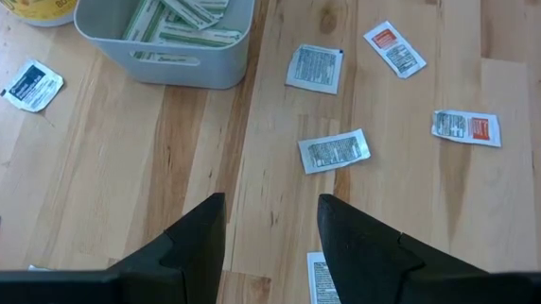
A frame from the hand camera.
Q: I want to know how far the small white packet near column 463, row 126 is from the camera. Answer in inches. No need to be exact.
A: The camera's distance to the small white packet near column 463, row 126 comes out to 11 inches.
